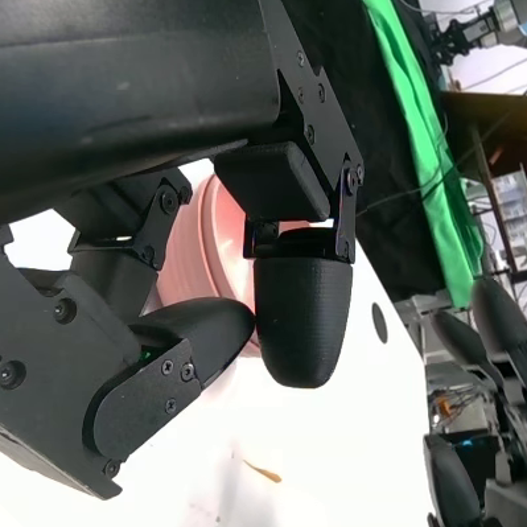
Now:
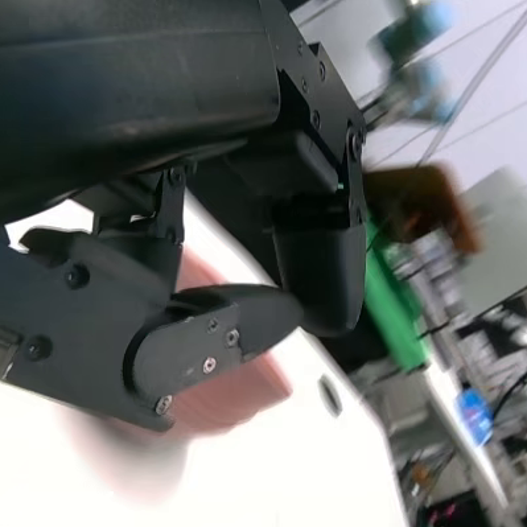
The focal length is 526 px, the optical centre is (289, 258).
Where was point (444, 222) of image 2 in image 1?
[525, 166]
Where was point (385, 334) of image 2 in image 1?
[444, 268]
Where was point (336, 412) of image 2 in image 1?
[384, 337]
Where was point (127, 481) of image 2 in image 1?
hidden
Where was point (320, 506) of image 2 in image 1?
[355, 426]
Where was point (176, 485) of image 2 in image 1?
[228, 388]
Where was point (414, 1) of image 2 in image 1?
out of view
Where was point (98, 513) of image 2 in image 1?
hidden
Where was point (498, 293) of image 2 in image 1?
out of view
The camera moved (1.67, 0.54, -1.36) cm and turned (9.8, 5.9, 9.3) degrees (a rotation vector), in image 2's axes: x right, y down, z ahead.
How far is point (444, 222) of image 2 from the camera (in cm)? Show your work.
Match in image 1: (525, 166)
Lens distortion: small
Corrected for the turn = (525, 166) rotated by (-9.8, -5.9, -9.3) degrees = (449, 228)
Parallax in y = 228 - 222 = 6 px, too small to triangulate
Depth ~ 121.6 cm
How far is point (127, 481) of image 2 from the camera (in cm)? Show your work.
Match in image 1: hidden, so can't triangulate
Depth ~ 29.7 cm
